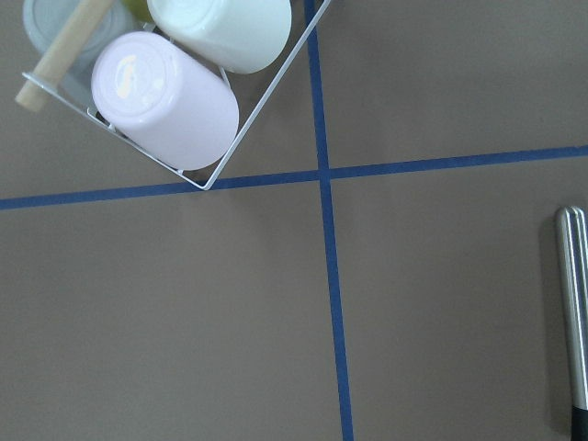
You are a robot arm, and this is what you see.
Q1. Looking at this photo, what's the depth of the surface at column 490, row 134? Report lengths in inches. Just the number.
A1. 15.6

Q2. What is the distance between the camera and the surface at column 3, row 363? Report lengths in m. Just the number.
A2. 0.400

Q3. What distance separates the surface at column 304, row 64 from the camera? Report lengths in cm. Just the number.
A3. 40.6

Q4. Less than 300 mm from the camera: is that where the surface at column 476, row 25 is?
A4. no

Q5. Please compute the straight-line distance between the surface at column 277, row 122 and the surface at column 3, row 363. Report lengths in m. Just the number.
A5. 0.344

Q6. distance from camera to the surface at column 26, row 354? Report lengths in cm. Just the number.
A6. 40.0

